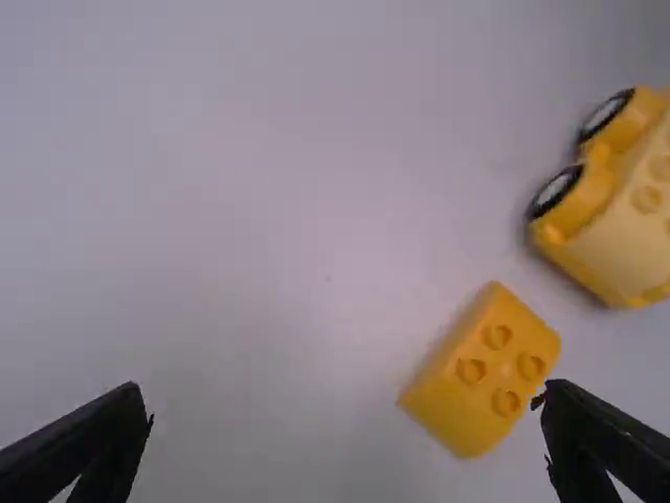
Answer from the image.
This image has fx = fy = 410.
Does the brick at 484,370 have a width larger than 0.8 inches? Yep.
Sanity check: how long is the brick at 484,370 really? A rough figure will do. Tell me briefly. Probably 2 inches.
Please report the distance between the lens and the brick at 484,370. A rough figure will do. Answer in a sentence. The depth is 6 inches.
